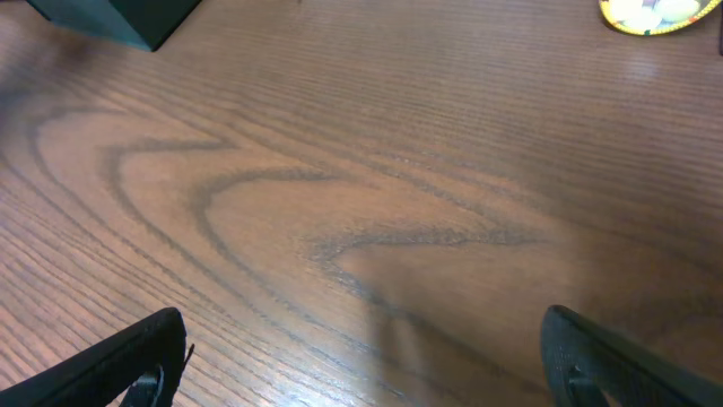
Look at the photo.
- Tell me the depth offset from the surface at <600, 296> to the surface at <459, 157>. Roughly is fine.
- The difference in camera distance, the surface at <459, 157> minus the surface at <600, 296>, is 5 centimetres.
- Tell me the depth offset from the surface at <341, 322> to the surface at <25, 78>. Roughly is fine.
- The difference in camera distance, the surface at <25, 78> minus the surface at <341, 322>, is 17 centimetres.
- Is the surface at <341, 248> nearer the camera than the surface at <374, 70>, or is it the reverse?
- Comparing the surface at <341, 248> with the surface at <374, 70>, the nearer to the camera is the surface at <341, 248>.
- How far apart are the surface at <374, 70> and the surface at <341, 248> in real space, point to point? Roughly is fine.
- The Euclidean distance from the surface at <374, 70> to the surface at <341, 248> measures 13 centimetres.
- What distance is the surface at <186, 266> from the camera at? Roughly is fine.
- The depth at the surface at <186, 266> is 21 centimetres.
